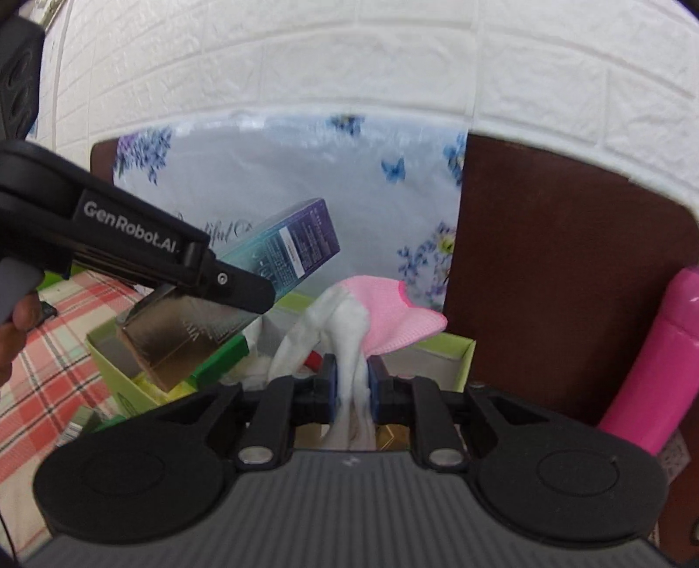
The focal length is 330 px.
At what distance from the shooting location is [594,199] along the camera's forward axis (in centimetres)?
16.9

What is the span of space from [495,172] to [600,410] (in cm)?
22.3

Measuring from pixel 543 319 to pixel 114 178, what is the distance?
0.57 metres

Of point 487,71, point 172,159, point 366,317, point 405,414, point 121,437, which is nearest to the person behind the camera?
point 121,437

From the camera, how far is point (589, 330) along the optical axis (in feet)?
0.65

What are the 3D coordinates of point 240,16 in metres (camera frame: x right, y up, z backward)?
(-0.118, 0.286, -0.242)

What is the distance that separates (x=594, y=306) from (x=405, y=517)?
228 millimetres

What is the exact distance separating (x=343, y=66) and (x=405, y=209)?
0.14 m

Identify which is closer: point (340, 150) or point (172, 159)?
point (340, 150)

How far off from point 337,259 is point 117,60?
53.6 cm

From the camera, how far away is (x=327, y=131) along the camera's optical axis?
23.4cm

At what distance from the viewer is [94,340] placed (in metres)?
0.21

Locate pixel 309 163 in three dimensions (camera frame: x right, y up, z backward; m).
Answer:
(-0.034, 0.099, -0.250)

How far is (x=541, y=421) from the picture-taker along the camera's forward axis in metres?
0.07

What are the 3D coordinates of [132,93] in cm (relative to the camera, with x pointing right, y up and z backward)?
(-33.5, 29.3, -34.7)

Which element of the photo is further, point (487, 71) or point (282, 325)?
point (282, 325)

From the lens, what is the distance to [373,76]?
0.22m

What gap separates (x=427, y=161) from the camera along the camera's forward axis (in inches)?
8.35

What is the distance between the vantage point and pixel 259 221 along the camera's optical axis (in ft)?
0.95

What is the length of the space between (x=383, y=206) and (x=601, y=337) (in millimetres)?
201

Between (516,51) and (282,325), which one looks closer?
(516,51)

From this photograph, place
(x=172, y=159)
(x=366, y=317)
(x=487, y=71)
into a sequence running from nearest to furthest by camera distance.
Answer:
(x=366, y=317), (x=487, y=71), (x=172, y=159)

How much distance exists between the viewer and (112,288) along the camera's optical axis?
1.485 ft
